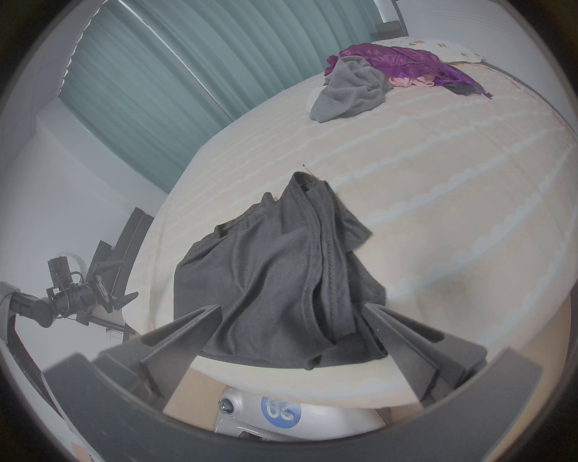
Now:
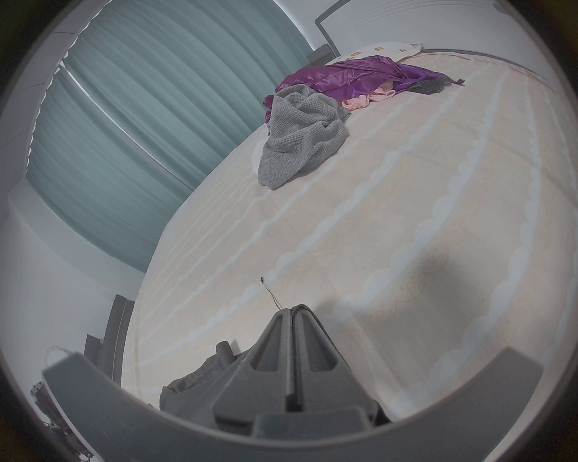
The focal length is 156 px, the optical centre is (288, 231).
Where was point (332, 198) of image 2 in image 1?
[359, 132]
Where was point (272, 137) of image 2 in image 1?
[329, 86]
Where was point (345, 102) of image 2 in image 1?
[391, 78]
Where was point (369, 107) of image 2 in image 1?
[408, 88]
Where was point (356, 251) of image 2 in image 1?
[364, 154]
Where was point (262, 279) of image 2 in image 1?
[303, 165]
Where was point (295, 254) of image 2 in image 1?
[328, 153]
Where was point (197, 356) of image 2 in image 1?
[237, 214]
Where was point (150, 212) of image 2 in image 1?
[187, 135]
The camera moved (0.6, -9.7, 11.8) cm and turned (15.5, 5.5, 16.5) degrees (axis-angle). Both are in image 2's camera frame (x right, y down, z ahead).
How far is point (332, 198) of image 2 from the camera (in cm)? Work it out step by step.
Match in image 1: (359, 132)
Lens distortion: too large to triangulate
Depth ~ 17.6 cm
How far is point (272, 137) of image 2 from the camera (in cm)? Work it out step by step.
Match in image 1: (329, 86)
Lens distortion: too large to triangulate
Depth ~ 23.8 cm
